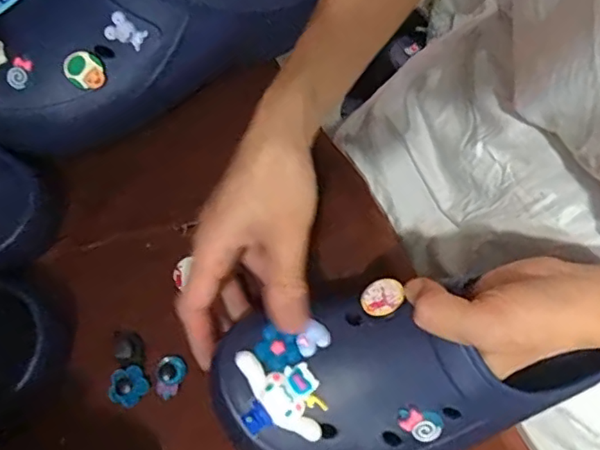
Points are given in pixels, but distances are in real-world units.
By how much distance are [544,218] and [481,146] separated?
0.075m

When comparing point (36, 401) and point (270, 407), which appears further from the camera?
point (36, 401)

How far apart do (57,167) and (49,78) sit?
0.064m

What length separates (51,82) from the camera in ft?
1.304

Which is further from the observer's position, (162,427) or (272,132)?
(162,427)

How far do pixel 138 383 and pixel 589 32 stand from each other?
339mm

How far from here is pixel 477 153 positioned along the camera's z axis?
0.429 meters

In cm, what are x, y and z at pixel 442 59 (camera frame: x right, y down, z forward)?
(12.9, -15.1, 49.0)

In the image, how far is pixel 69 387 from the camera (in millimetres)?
383

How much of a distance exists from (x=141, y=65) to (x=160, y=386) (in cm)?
22.1

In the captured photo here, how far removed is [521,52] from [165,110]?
0.880 ft

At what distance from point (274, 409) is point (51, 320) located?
0.604 feet

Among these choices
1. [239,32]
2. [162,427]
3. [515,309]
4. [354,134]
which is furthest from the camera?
[354,134]

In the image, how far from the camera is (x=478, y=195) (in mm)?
436

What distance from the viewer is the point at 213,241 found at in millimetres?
315

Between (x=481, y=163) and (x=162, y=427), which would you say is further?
(x=481, y=163)

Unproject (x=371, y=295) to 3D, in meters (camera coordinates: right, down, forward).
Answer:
(0.040, 0.039, 0.314)

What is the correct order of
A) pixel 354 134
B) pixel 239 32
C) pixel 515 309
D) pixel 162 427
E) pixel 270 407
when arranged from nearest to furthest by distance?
1. pixel 515 309
2. pixel 270 407
3. pixel 162 427
4. pixel 239 32
5. pixel 354 134

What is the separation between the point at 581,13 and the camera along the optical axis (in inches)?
9.92

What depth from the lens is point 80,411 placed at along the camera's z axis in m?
0.377

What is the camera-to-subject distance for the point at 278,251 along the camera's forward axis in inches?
12.23

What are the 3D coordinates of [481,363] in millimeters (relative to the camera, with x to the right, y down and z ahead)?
(91, 69, 278)

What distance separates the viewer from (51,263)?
413 mm
